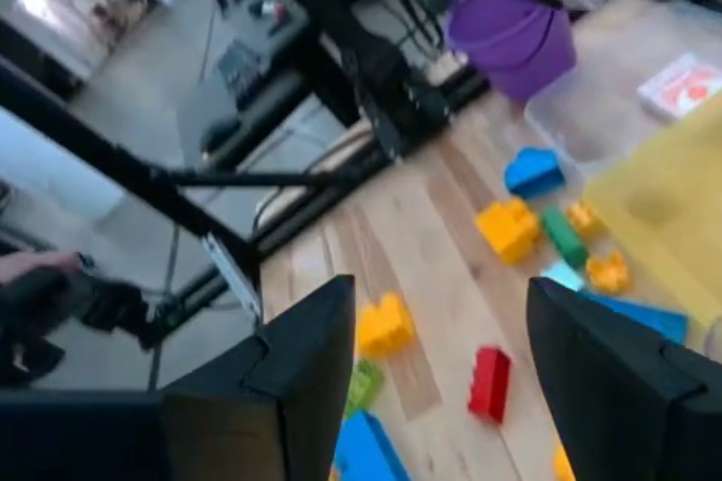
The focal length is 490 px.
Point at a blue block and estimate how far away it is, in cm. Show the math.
Pixel: (532, 174)
Endpoints: (505, 182), (556, 162)
Span in the image = √((556 − 505)² + (182 − 162)²) = 55 px
Physical span ≈ 6.1 cm
Distance from the camera = focal length × physical span / span in the image = 490 × 6.1 / 55 = 54.3 cm
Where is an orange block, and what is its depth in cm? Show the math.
Pixel: (508, 225)
Endpoints: (492, 203), (528, 252)
Span in the image = √((528 − 492)² + (252 − 203)²) = 61 px
Physical span ≈ 7.0 cm
Distance from the camera = focal length × physical span / span in the image = 490 × 7.0 / 61 = 56.2 cm
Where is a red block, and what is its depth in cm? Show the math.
Pixel: (492, 370)
Endpoints: (484, 417), (495, 349)
Span in the image = √((495 − 484)² + (417 − 349)²) = 69 px
Physical span ≈ 6.2 cm
Distance from the camera = focal length × physical span / span in the image = 490 × 6.2 / 69 = 44.0 cm
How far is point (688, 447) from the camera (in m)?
0.056
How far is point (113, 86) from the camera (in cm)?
538.2
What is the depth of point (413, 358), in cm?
55.0
